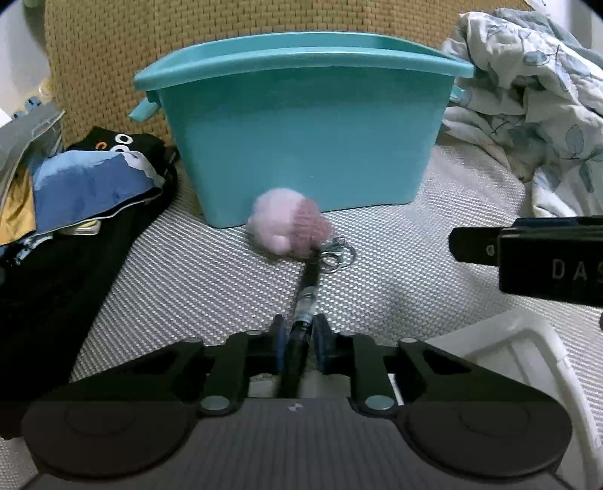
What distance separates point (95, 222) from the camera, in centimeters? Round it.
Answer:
approx. 22 centimeters
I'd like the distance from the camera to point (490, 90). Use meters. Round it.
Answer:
approx. 0.28 meters
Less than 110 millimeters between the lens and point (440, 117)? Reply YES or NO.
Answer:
NO
